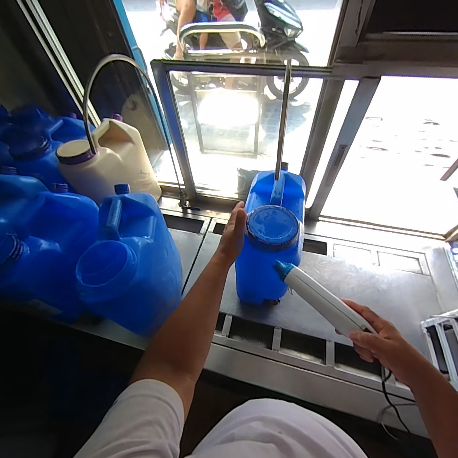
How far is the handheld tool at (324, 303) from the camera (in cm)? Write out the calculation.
Edges: (276, 261), (359, 331)
Real size parallel to the image plane ≈ 20.9 cm
Size in the image = sqrt((359 - 276)^2 + (331 - 261)^2) = 109 px
Focal length ≈ 220 px
Distance = focal length * real size / size in the image = 220 * 20.9 / 109 = 42.2 cm
